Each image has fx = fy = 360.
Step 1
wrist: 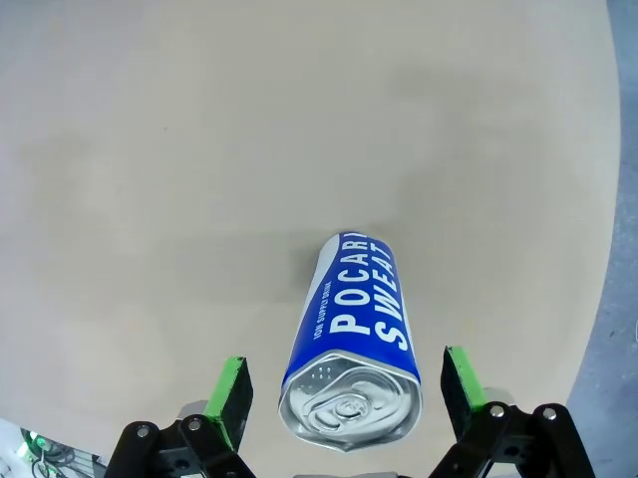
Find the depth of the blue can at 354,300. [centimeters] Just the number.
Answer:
14.6
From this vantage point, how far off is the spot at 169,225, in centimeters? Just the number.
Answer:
24.7
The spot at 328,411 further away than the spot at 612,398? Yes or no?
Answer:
No.
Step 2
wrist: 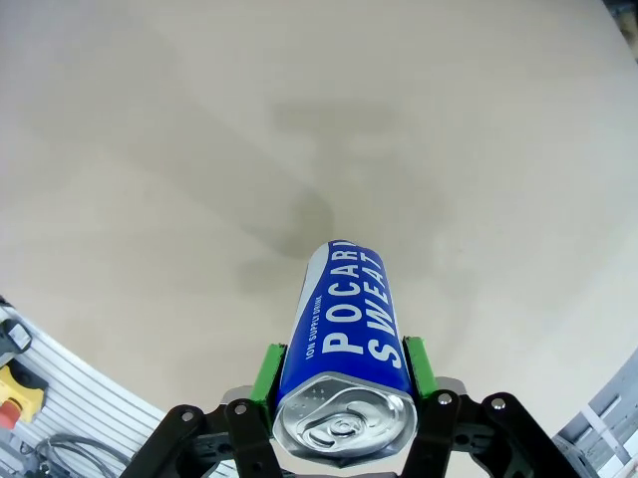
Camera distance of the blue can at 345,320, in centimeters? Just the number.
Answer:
12.4
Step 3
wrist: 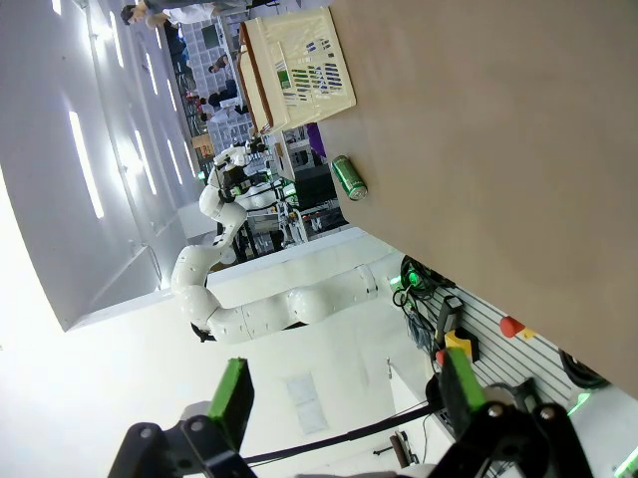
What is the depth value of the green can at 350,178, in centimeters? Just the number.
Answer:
90.7
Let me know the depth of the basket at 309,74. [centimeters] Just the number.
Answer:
73.2
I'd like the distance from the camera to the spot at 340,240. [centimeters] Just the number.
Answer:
200.9
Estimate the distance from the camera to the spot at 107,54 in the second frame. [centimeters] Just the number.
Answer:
19.7
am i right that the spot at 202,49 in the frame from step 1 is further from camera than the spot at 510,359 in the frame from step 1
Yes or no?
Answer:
No.
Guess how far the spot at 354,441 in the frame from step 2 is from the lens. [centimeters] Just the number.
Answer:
10.4
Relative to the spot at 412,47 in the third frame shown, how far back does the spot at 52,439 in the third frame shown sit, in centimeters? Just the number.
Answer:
138.6
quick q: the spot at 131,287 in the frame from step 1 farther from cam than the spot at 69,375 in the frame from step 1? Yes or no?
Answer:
No.
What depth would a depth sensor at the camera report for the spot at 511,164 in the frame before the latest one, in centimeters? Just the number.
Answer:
25.5
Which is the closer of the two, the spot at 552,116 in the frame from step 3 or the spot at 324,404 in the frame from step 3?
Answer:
spot at 552,116 in the frame from step 3
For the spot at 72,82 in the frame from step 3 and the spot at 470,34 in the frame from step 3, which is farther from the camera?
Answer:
spot at 72,82 in the frame from step 3
